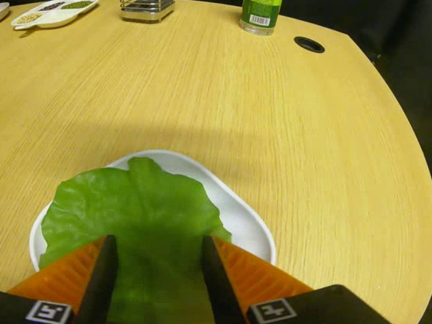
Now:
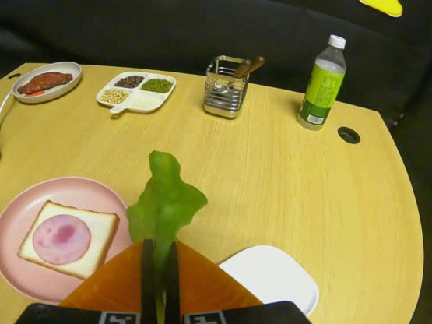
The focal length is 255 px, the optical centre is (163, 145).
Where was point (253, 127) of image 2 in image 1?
[178, 28]
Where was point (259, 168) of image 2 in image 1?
[176, 64]
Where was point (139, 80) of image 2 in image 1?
[61, 4]
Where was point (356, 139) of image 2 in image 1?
[319, 49]
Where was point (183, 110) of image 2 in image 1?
[98, 20]
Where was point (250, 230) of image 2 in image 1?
[146, 132]
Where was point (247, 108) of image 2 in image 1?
[177, 16]
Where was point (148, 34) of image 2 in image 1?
out of view
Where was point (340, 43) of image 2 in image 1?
out of view
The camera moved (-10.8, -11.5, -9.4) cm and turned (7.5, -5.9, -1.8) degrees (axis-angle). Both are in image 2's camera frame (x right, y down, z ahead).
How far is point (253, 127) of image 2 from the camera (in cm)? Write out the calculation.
Match in image 1: (178, 28)
Lens distortion: too large to triangulate
Estimated depth ≈ 47.6 cm
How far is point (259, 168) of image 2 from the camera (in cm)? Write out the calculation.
Match in image 1: (176, 64)
Lens distortion: too large to triangulate
Estimated depth ≈ 39.5 cm
